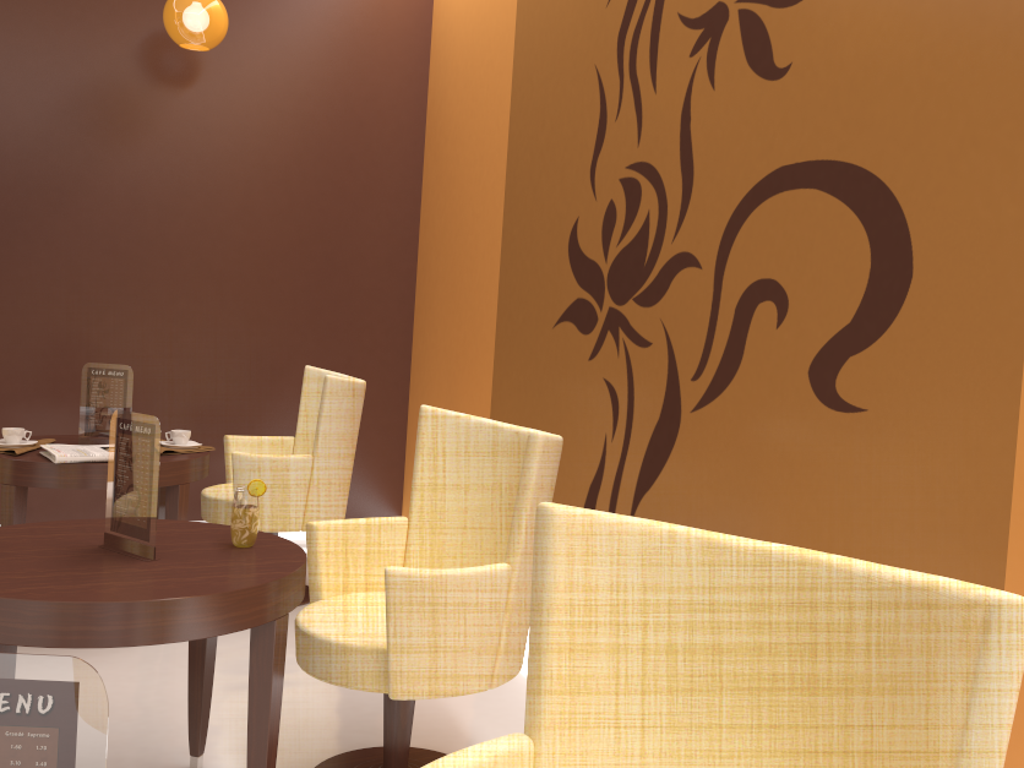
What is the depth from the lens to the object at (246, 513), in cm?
273.8
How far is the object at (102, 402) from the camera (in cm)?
435.4
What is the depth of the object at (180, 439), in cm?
445.6
